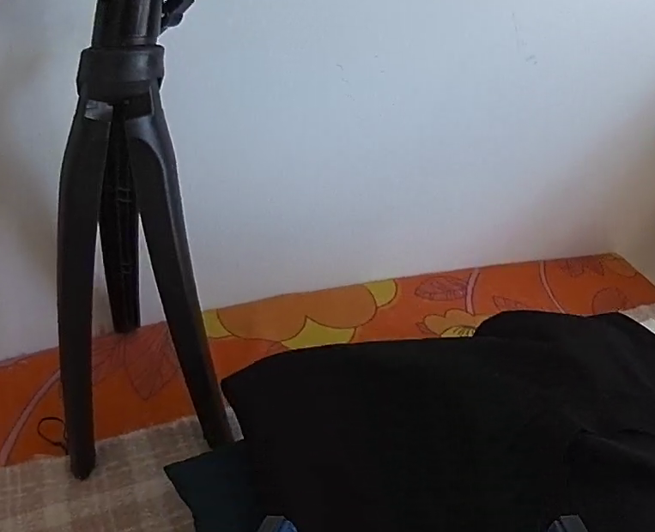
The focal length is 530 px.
At what distance from the camera does pixel x=172, y=332 appear in centimetres? Answer: 20.9 centimetres.
How far is pixel x=142, y=414 from me, looking through this camera in centimetres? Answer: 25.4 centimetres.
Taking 10 centimetres as the threshold, is pixel x=427, y=36 beyond it from the camera? Answer: Yes.
